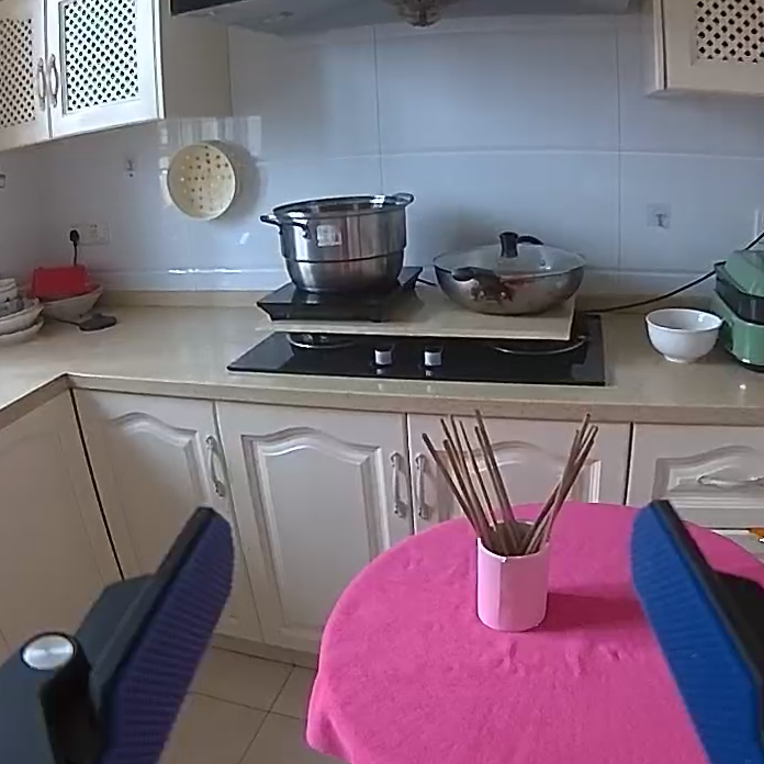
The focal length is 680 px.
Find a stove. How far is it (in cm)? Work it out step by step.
Location: (291, 352)
Endpoints: (248, 350), (603, 350)
Size in the image = 603 - 248 = 355 px
Real size ~ 76.2 cm
Distance = focal length * real size / size in the image = 680 * 76.2 / 355 = 146.0 cm
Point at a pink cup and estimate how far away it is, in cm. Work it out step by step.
Location: (510, 585)
Endpoints: (476, 586), (548, 586)
Size in the image = 548 - 476 = 72 px
Real size ~ 8.0 cm
Distance = focal length * real size / size in the image = 680 * 8.0 / 72 = 75.6 cm
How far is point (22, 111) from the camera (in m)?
1.513
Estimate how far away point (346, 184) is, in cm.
170.6
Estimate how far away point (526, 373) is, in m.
1.270
